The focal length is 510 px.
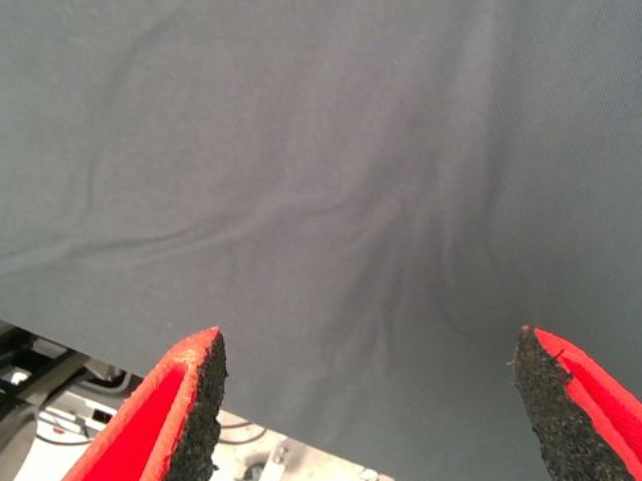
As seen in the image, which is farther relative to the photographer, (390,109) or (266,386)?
(266,386)

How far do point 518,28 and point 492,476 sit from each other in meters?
0.245

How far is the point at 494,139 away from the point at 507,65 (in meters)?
0.034

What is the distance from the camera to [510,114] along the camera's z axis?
23.3cm

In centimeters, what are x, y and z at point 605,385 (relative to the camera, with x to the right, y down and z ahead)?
(4.3, 2.2, 7.7)

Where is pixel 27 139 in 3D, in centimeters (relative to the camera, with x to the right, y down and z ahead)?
(-14.4, -4.9, 24.7)

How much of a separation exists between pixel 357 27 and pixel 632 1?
0.121 m

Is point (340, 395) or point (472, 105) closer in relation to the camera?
point (472, 105)

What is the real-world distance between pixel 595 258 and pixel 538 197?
1.77 inches

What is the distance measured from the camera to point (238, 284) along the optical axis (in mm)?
268

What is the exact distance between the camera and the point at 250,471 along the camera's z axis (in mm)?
1340

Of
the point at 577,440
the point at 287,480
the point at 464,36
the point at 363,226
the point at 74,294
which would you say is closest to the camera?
the point at 577,440

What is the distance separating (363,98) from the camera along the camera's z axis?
23.3 cm

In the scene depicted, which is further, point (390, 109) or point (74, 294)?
point (74, 294)

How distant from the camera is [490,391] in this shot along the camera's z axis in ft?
0.922

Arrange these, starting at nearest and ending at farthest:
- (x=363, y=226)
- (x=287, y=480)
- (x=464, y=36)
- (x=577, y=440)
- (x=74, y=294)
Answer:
(x=577, y=440), (x=464, y=36), (x=363, y=226), (x=74, y=294), (x=287, y=480)

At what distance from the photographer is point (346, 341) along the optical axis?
0.275 m

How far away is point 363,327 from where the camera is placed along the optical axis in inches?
10.70

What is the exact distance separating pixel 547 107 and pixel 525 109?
10 mm

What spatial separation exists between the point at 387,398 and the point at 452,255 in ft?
0.296

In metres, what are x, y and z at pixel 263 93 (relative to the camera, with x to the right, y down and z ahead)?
(-0.027, -0.068, 0.234)

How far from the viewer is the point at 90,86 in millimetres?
237

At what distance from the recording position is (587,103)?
0.755 ft
